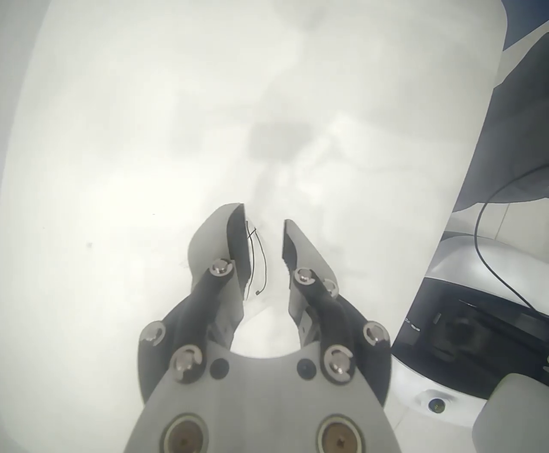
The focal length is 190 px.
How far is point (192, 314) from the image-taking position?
7.2cm

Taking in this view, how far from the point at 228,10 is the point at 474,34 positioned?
27.5 centimetres

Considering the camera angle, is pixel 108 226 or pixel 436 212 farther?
pixel 108 226

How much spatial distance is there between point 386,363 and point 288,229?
0.249 feet

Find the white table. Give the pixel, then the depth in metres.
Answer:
(129, 129), 0.258 metres

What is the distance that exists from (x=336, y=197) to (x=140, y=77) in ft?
0.962

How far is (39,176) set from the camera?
270 mm

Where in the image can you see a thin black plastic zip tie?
[264,268]

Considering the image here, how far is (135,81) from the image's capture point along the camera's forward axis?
24.8 centimetres

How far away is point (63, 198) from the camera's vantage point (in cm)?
27.5

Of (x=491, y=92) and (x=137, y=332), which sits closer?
(x=491, y=92)

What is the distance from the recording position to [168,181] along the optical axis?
26.2cm

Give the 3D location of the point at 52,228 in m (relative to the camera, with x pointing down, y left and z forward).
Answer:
(0.005, 0.311, 0.281)

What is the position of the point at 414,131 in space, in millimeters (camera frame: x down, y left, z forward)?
(-107, -172, 219)

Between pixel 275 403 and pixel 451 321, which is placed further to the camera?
pixel 451 321

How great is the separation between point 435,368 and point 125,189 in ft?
2.744

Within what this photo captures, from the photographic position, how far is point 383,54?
217 millimetres

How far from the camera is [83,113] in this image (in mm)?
256

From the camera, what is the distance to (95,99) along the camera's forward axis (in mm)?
253
